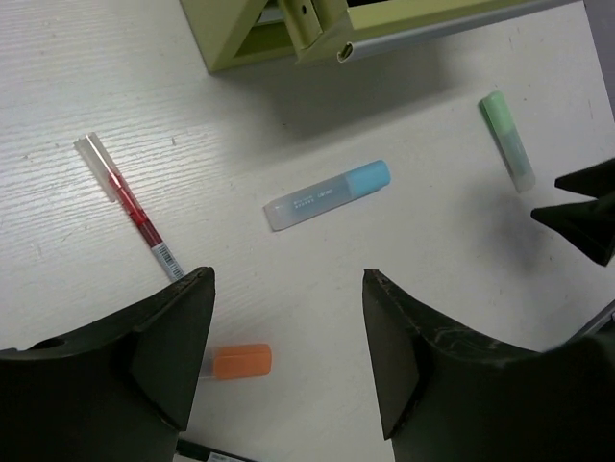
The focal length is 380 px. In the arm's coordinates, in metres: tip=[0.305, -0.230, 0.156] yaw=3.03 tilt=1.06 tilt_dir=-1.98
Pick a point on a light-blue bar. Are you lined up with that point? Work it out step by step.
Light-blue bar: pixel (329, 195)
Spot straight below the gripper: (203, 275)
Gap right in the image: about 0.096 m
Gap up in the image: about 0.065 m
Image right, in the arm's axes = (cos(yaw), sin(yaw)) = (cos(3.03), sin(3.03)) = (-0.994, 0.111)
Image up, in the arm's axes = (-sin(yaw), cos(yaw)) = (-0.111, -0.994)
Move = gap right * image right + gap up * image up = 0.096 * (-0.994, 0.111) + 0.065 * (-0.111, -0.994) = (-0.103, -0.054) m
Target = tip + move = (0.305, -0.230) + (-0.103, -0.054) = (0.202, -0.284) m
Length of the move = sqrt((-0.103)^2 + (-0.054)^2) = 0.116 m
Lined up (within 0.02 m)? 0.116 >= 0.02, so no
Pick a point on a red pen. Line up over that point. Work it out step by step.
Red pen: pixel (130, 207)
Spot straight below the gripper: (203, 275)
Gap right in the image: about -0.051 m
Gap up in the image: about 0.045 m
Image right, in the arm's axes = (cos(yaw), sin(yaw)) = (cos(3.03), sin(3.03)) = (-0.994, 0.111)
Image up, in the arm's axes = (-sin(yaw), cos(yaw)) = (-0.111, -0.994)
Move = gap right * image right + gap up * image up = -0.051 * (-0.994, 0.111) + 0.045 * (-0.111, -0.994) = (0.046, -0.050) m
Target = tip + move = (0.305, -0.230) + (0.046, -0.050) = (0.351, -0.280) m
Length of the move = sqrt(0.046^2 + (-0.050)^2) = 0.068 m
Already lined up (within 0.02 m)? 0.068 >= 0.02, so no
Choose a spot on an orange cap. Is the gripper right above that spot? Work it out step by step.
Orange cap: pixel (240, 361)
Spot straight below the gripper: (203, 275)
Gap right in the image: about 0.026 m
Gap up in the image: about -0.061 m
Image right, in the arm's axes = (cos(yaw), sin(yaw)) = (cos(3.03), sin(3.03)) = (-0.994, 0.111)
Image up, in the arm's axes = (-sin(yaw), cos(yaw)) = (-0.111, -0.994)
Move = gap right * image right + gap up * image up = 0.026 * (-0.994, 0.111) + (-0.061) * (-0.111, -0.994) = (-0.019, 0.064) m
Target = tip + move = (0.305, -0.230) + (-0.019, 0.064) = (0.286, -0.166) m
Length of the move = sqrt((-0.019)^2 + 0.064^2) = 0.067 m
Lined up (within 0.02 m)? 0.067 >= 0.02, so no
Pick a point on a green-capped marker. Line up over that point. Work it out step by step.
Green-capped marker: pixel (507, 141)
Spot straight below the gripper: (203, 275)
Gap right in the image: about 0.325 m
Gap up in the image: about 0.148 m
Image right, in the arm's axes = (cos(yaw), sin(yaw)) = (cos(3.03), sin(3.03)) = (-0.994, 0.111)
Image up, in the arm's axes = (-sin(yaw), cos(yaw)) = (-0.111, -0.994)
Move = gap right * image right + gap up * image up = 0.325 * (-0.994, 0.111) + 0.148 * (-0.111, -0.994) = (-0.339, -0.111) m
Target = tip + move = (0.305, -0.230) + (-0.339, -0.111) = (-0.034, -0.341) m
Length of the move = sqrt((-0.339)^2 + (-0.111)^2) = 0.357 m
Already lined up (within 0.02 m)? 0.357 >= 0.02, so no
